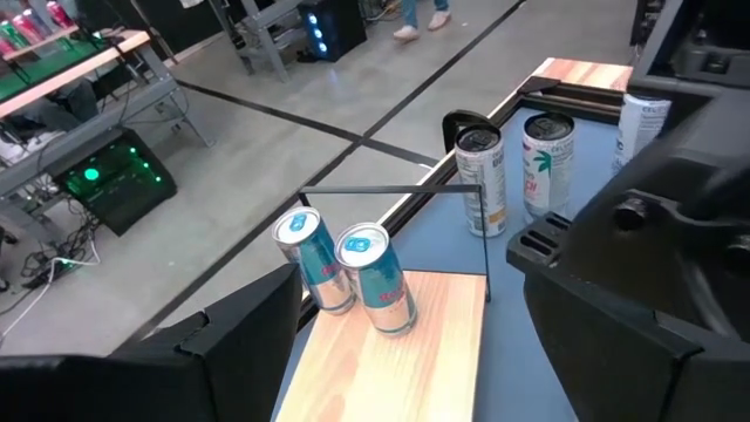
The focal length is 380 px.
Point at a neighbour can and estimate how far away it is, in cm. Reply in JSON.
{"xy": [645, 111], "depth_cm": 42.3}
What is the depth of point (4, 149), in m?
2.30
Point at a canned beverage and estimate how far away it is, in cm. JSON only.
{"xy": [302, 239], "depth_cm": 37.4}
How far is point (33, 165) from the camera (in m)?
2.13
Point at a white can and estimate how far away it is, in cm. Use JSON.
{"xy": [551, 127], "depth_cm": 42.9}
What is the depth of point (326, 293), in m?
0.42
